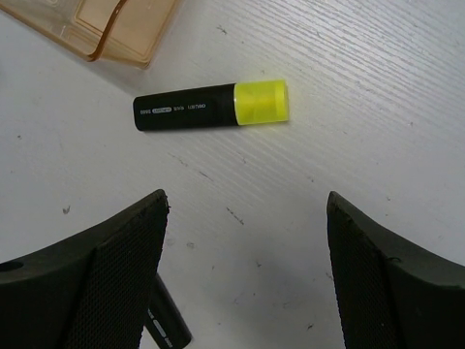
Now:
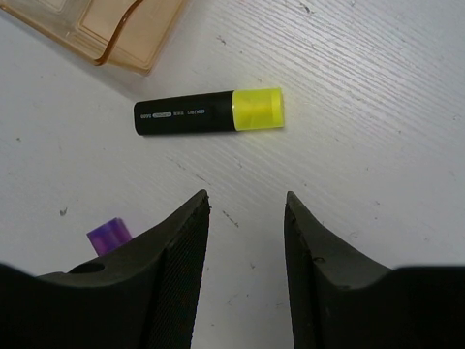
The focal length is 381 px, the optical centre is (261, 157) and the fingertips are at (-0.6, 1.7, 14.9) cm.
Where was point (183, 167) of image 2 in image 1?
[185, 163]
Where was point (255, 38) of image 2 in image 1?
[257, 27]
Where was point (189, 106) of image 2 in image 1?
[189, 100]
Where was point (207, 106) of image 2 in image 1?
[208, 100]
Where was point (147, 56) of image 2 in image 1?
[146, 49]
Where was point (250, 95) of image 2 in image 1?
[252, 88]
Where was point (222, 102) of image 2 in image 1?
[223, 95]
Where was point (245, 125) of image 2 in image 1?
[248, 119]
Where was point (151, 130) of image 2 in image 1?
[151, 126]
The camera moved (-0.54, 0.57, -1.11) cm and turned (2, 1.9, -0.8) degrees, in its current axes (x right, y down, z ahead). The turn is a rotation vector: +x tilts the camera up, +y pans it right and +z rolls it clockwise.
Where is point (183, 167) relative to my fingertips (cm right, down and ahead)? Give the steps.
Match in image 1: (185, 163)
Lens distortion: small
Corrected for the turn = (185, 163) rotated by (-2, -1.9, 0.8) degrees = (172, 175)
Parallax in x = 172 - 183 = -11 px
Pixels from centre = 172 - 261 = -89 px
Depth = (focal length * move right - pixels from centre * move ahead) / parallax = (381 * (-0.54) - (-89) * (-1.11)) / (-11) = (-205.74 - 98.79) / (-11) = -304.53 / (-11) = 27.7 cm
Right of the camera = (x - centre x) * depth / focal length = (183 - 261) * 27.7 / 381 = -5.7 cm
Down from the camera = (y - centre y) * depth / focal length = (167 - 157) * 27.7 / 381 = 0.7 cm
From the fingertips = (right, down, depth) - fingertips = (-5.7, 0.7, 27.7) - (-0.6, 1.7, 14.9) = (-5.1, -1.0, 12.8) cm
Is that point where the fingertips would close? no
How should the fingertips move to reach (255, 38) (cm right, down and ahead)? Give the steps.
Match in image 1: (257, 27)
Lens distortion: small
Corrected for the turn = (257, 27) rotated by (-2, -1.9, 0.8) degrees = (246, 41)
Parallax in x = 246 - 255 = -9 px, too small to triangulate
Depth ≈ 26.3 cm
Right of the camera = (x - centre x) * depth / focal length = (255 - 261) * 26.3 / 381 = -0.4 cm
Down from the camera = (y - centre y) * depth / focal length = (38 - 157) * 26.3 / 381 = -8.2 cm
From the fingertips = (right, down, depth) - fingertips = (-0.4, -8.2, 26.3) - (-0.6, 1.7, 14.9) = (0.2, -9.9, 11.4) cm
Is that point where the fingertips would close? no
